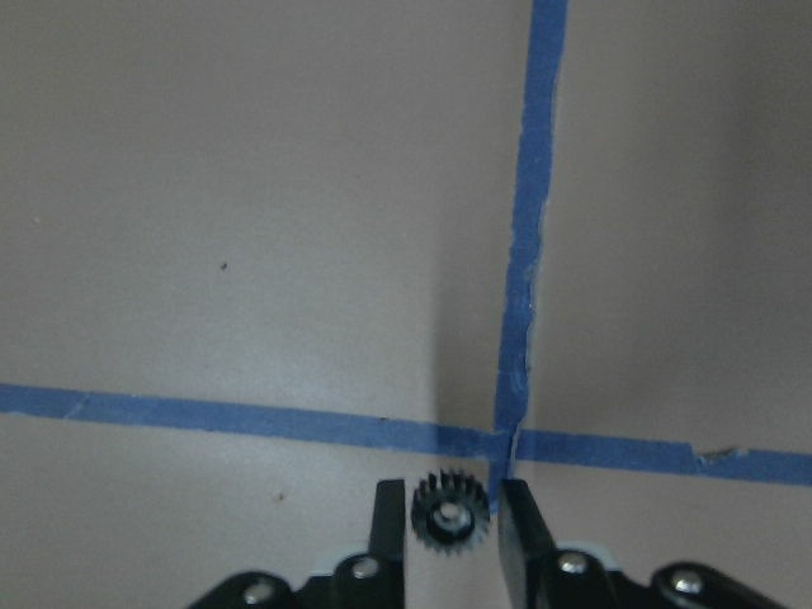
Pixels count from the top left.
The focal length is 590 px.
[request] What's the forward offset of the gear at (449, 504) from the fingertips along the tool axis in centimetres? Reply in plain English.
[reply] The gripper's remaining advance to be level with the gear at (449, 504) is 0.8 centimeters.
